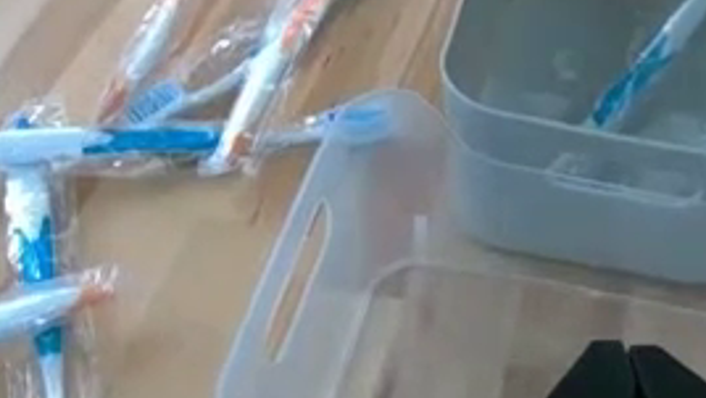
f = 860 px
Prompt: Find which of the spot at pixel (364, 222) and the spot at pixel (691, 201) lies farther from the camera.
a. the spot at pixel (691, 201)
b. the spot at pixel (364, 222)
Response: b. the spot at pixel (364, 222)

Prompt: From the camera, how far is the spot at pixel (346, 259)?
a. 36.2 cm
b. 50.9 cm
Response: a. 36.2 cm

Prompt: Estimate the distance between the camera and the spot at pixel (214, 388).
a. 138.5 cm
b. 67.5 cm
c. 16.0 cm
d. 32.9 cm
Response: d. 32.9 cm

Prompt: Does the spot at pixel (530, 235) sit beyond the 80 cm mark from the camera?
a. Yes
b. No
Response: b. No

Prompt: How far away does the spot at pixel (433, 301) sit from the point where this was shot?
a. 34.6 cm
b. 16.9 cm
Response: a. 34.6 cm

